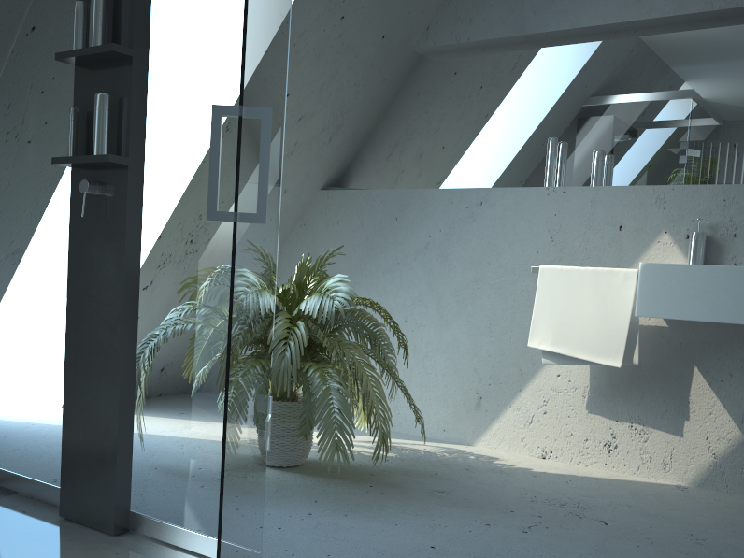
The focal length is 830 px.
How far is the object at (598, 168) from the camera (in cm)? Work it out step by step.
Endpoints: (600, 150), (599, 186)
True size ≈ 15.6 cm
Size in pixels = √((600 - 599)² + (186 - 150)²) = 36 px
Depth = focal length · true size / size in pixels = 830 · 15.6 / 36 = 359.7 cm
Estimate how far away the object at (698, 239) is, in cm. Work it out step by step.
Endpoints: (699, 218), (696, 264)
True size ≈ 18.4 cm
Size in pixels = √((699 - 696)² + (264 - 218)²) = 46 px
Depth = focal length · true size / size in pixels = 830 · 18.4 / 46 = 332.0 cm
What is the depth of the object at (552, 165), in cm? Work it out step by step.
Endpoints: (553, 137), (549, 187)
True size ≈ 22.8 cm
Size in pixels = √((553 - 549)² + (187 - 137)²) = 50 px
Depth = focal length · true size / size in pixels = 830 · 22.8 / 50 = 378.5 cm
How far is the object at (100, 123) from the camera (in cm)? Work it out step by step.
Endpoints: (102, 92), (100, 155)
True size ≈ 17.5 cm
Size in pixels = √((102 - 100)² + (155 - 92)²) = 63 px
Depth = focal length · true size / size in pixels = 830 · 17.5 / 63 = 230.6 cm
